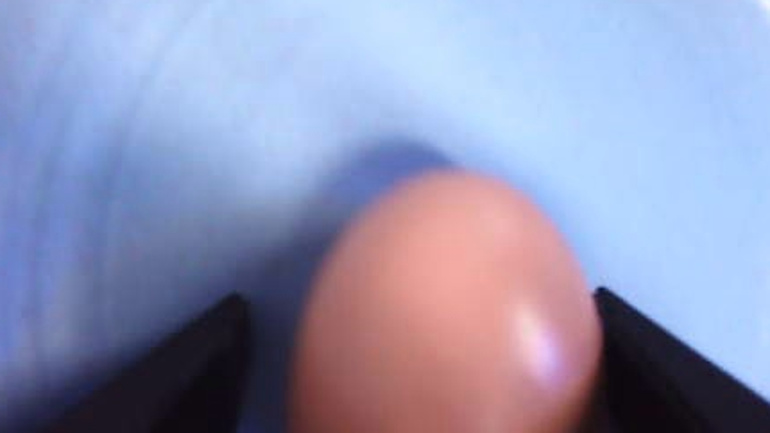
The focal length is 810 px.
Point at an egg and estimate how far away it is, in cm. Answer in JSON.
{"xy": [446, 367], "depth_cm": 9.8}
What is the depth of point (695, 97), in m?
0.162
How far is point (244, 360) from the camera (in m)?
0.119
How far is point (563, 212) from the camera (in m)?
0.150
